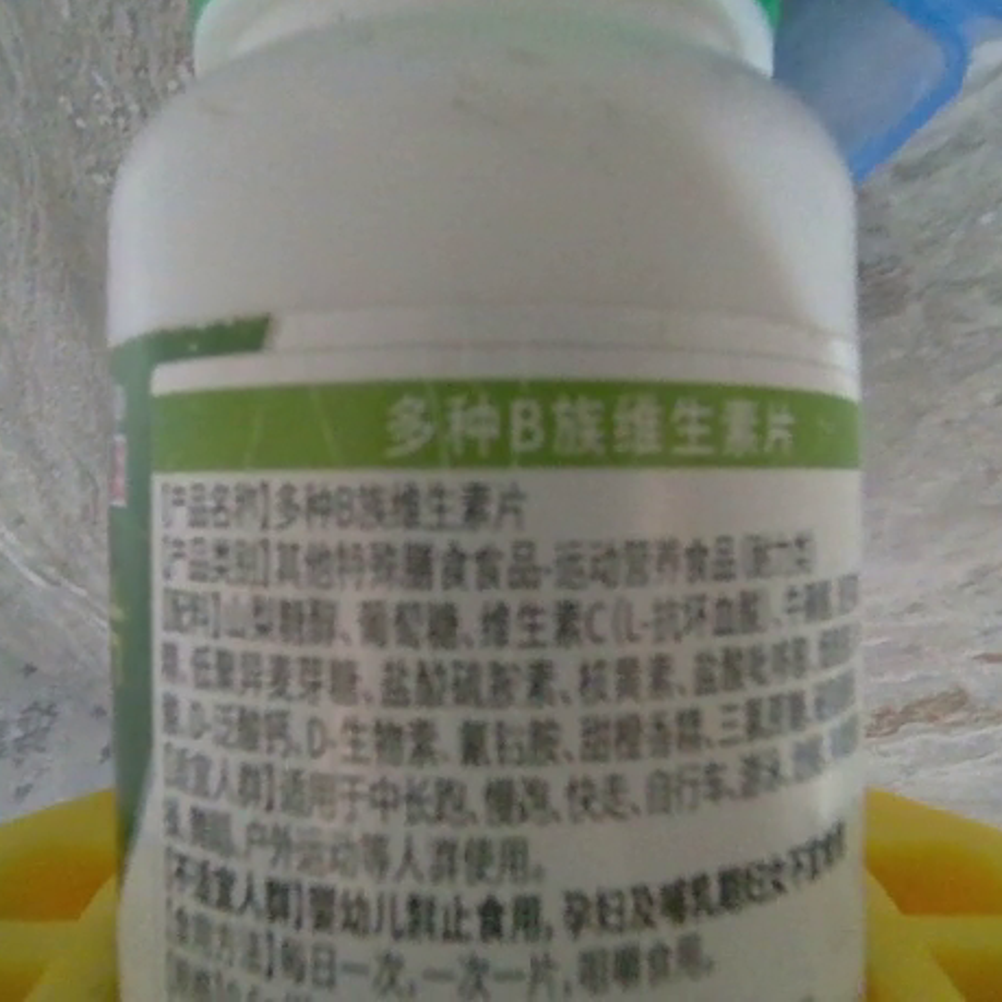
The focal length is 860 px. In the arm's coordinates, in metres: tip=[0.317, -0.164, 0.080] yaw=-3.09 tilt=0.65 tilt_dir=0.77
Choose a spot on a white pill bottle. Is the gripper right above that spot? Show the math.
White pill bottle: pixel (485, 391)
Where the gripper would land: (706, 431)
Gap right in the image ≈ 0.001 m
Gap up in the image ≈ 0.062 m
Image right, in the arm's axes = (cos(yaw), sin(yaw)) = (cos(-3.09), sin(-3.09)) = (-0.999, -0.052)
Image up, in the arm's axes = (-sin(yaw), cos(yaw)) = (0.052, -0.999)
Move = gap right × image right + gap up × image up = 0.001 × (-0.999, -0.052) + 0.062 × (0.052, -0.999) = (0.002, -0.062) m
Goal = tip + move = (0.317, -0.164) + (0.002, -0.062) = (0.319, -0.226) m
Length of the move = √(0.002² + (-0.062)²) = 0.062 m
Lined up (within 0.02 m)? 0.062 ≥ 0.02, so no
